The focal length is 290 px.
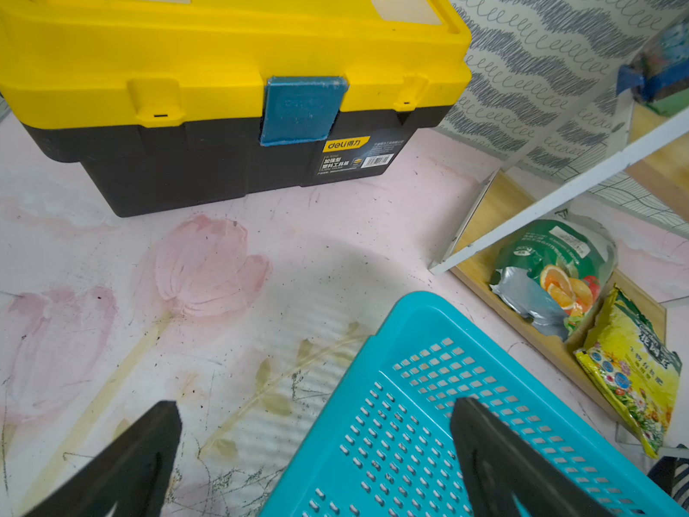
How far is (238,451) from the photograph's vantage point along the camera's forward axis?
23.5 centimetres

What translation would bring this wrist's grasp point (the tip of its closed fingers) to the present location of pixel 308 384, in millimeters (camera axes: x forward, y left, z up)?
(180, 26, -63)

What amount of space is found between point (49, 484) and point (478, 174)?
1.948ft

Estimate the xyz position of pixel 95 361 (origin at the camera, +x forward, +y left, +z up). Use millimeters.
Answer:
(220, 205, -79)

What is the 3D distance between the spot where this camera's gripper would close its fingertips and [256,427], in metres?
0.186

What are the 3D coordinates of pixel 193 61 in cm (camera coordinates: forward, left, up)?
(16.7, 9.3, 11.3)

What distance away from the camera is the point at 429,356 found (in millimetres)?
239

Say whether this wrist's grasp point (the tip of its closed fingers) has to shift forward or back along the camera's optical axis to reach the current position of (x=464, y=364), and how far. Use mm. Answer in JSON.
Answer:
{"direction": "forward", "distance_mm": 129}

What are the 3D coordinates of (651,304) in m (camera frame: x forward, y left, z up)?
(0.444, -0.417, -0.059)

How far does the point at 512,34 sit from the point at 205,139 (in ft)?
1.445

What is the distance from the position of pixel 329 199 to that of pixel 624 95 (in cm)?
27.3

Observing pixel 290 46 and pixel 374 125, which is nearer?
pixel 290 46

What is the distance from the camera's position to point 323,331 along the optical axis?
0.300m

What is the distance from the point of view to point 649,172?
206mm

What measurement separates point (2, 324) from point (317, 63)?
1.025ft

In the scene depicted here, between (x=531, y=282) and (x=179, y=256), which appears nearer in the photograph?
(x=179, y=256)

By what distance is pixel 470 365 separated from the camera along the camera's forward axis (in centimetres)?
22.2

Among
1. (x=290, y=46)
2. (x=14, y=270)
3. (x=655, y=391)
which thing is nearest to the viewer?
(x=290, y=46)

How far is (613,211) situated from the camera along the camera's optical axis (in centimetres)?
59.7

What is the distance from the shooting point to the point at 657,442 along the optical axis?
1.067 ft

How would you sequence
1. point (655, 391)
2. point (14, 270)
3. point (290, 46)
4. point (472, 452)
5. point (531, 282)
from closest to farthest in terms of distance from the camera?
point (472, 452)
point (290, 46)
point (14, 270)
point (531, 282)
point (655, 391)

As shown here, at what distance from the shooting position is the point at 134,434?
0.073m

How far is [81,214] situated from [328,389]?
287mm

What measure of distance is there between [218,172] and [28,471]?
0.250 meters

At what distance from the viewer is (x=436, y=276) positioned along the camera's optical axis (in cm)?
38.2

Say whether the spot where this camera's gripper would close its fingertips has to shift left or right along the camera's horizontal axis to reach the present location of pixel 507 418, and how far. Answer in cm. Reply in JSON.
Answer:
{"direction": "right", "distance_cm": 12.8}
